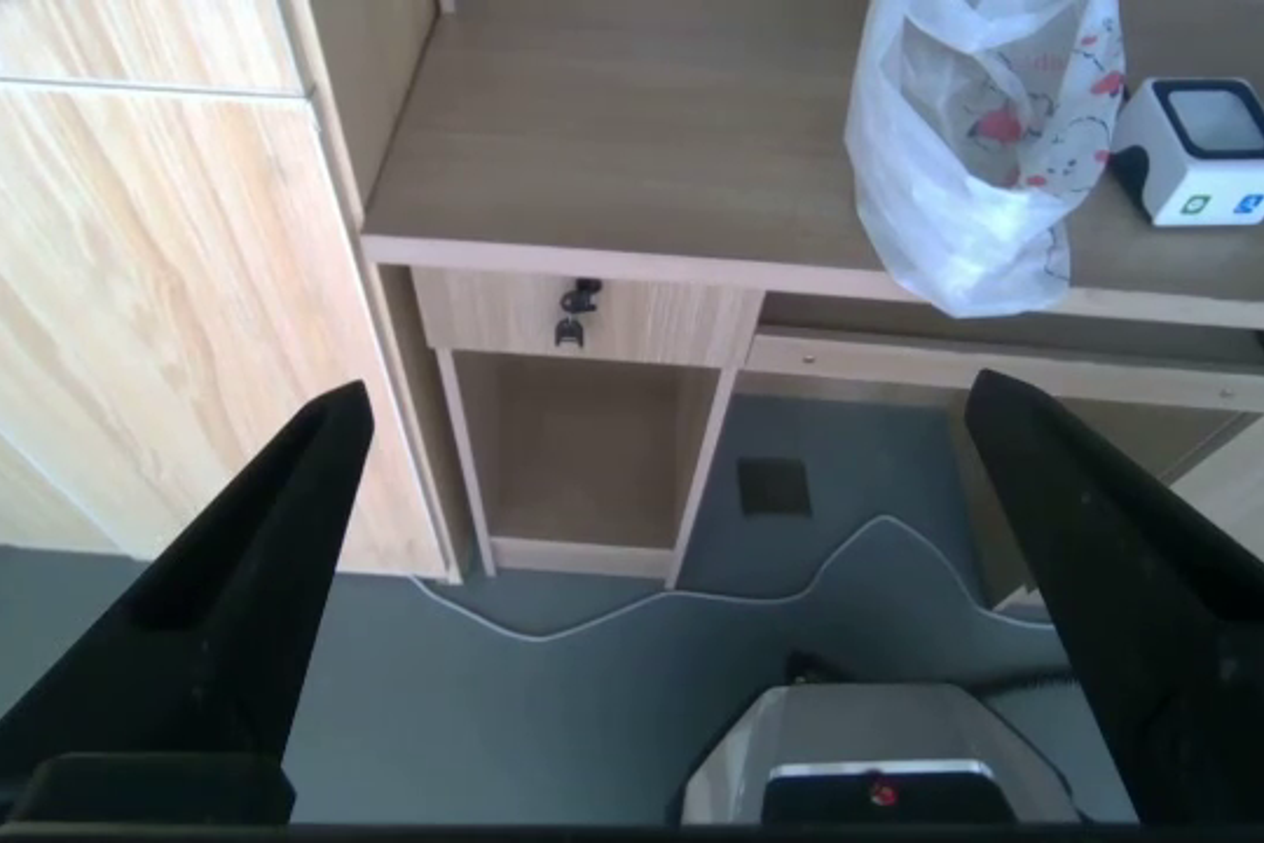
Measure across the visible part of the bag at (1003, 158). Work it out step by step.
Physical span ≈ 19.3 cm
Endpoints: (850, 158), (1106, 158)
Apparent span = 1106 - 850 = 256 px
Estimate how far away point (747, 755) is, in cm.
85.7
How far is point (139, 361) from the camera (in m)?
0.716
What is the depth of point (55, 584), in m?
1.145
